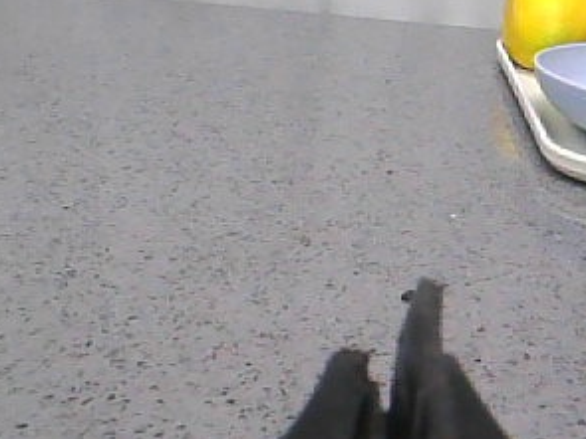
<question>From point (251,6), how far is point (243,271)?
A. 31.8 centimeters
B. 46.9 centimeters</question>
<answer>B. 46.9 centimeters</answer>
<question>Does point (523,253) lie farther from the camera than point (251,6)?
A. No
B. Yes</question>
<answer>A. No</answer>
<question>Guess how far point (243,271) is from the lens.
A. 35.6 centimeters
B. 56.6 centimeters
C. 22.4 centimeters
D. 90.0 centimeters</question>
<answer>A. 35.6 centimeters</answer>
